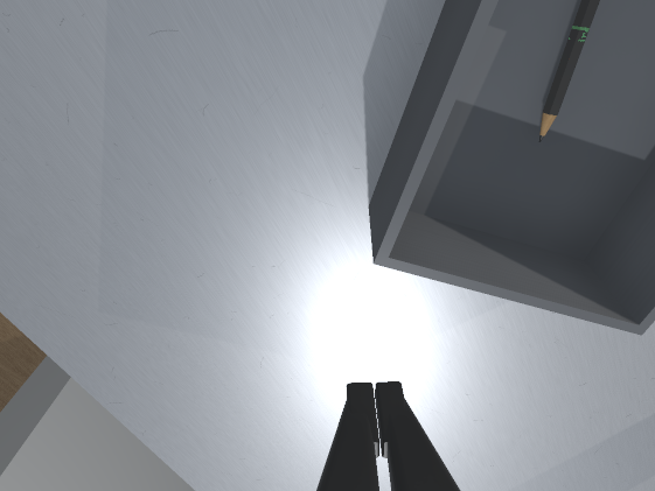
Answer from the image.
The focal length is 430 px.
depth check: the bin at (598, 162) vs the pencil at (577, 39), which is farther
That would be the bin.
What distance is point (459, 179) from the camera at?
Looks like 0.277 meters.
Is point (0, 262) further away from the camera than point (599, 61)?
yes
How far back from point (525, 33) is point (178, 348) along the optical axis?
My estimate is 0.138 meters.
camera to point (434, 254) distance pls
Somewhere near 0.248 meters.
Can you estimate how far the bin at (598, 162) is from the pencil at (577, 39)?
About 0.081 meters.
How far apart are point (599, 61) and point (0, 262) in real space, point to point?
roughly 0.426 meters
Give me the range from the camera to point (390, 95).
It's roughly 0.255 meters from the lens.
